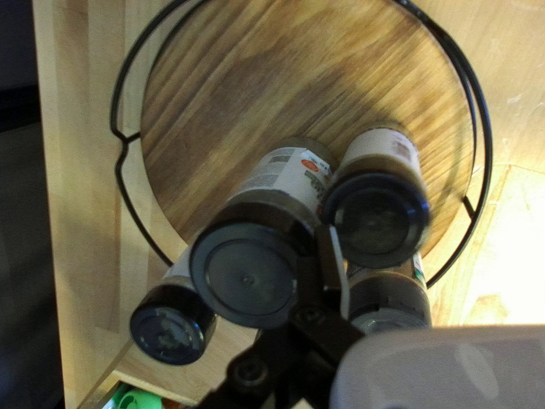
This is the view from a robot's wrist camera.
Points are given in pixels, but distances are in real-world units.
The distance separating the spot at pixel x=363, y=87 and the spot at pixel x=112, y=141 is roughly 8 inches.
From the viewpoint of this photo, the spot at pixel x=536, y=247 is 11 inches away.
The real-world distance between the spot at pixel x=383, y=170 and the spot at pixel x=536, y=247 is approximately 8 inches.
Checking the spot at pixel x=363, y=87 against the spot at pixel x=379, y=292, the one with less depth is the spot at pixel x=379, y=292.
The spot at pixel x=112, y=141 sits 13 inches from the camera.
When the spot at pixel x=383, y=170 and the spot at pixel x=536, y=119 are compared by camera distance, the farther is the spot at pixel x=536, y=119.
